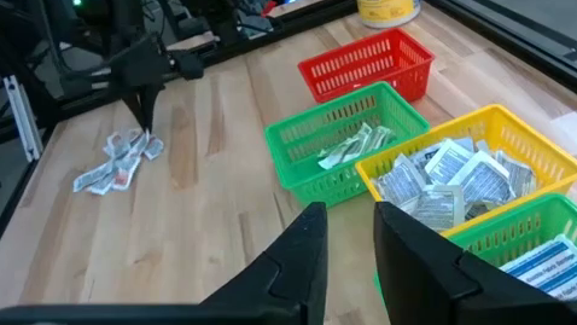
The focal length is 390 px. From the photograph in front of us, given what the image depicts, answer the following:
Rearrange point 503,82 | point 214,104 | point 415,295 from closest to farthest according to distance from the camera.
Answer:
1. point 415,295
2. point 503,82
3. point 214,104

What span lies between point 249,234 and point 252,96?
0.268 m

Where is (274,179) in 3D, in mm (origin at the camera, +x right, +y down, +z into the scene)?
(-15, 19, 455)

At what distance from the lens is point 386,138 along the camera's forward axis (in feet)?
1.336

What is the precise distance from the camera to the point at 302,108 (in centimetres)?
54.5

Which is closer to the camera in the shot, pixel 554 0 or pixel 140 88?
pixel 140 88

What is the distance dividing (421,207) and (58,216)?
0.464 m

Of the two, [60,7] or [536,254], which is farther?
[60,7]

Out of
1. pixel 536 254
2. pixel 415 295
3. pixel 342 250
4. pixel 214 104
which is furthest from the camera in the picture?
pixel 214 104

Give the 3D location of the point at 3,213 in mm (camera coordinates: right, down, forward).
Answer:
(-397, 71, 580)

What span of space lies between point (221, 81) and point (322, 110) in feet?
0.965

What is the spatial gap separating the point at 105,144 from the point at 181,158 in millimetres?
173

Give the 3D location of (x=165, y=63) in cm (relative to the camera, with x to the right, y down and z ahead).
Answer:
(-15.7, -12.9, 52.0)

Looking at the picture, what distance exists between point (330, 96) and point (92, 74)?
30.0 centimetres

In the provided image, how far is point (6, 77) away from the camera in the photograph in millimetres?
675

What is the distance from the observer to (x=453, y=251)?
0.076m

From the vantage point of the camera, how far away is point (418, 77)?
0.456 meters

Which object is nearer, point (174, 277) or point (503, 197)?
point (503, 197)

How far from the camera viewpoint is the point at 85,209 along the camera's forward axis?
527 millimetres

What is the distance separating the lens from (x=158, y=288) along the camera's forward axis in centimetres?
39.3

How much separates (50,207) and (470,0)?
2.510 meters

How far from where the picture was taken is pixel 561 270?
9.78 inches

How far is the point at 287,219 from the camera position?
15.92 inches
